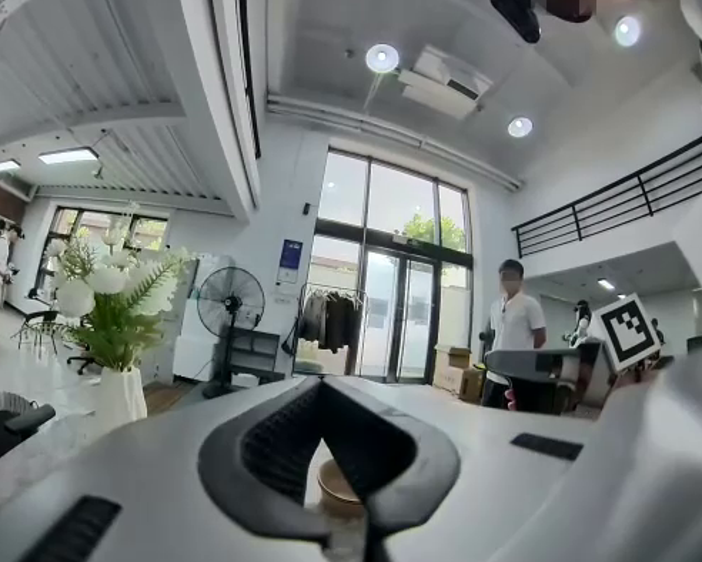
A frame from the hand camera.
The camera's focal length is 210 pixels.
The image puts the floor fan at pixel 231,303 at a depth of 2.1m.
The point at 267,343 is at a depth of 2.8m.
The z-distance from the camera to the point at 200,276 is 2.5m.
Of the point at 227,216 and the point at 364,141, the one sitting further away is the point at 364,141.
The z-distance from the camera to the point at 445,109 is 3.5m.
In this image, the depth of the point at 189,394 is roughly 1.7m.
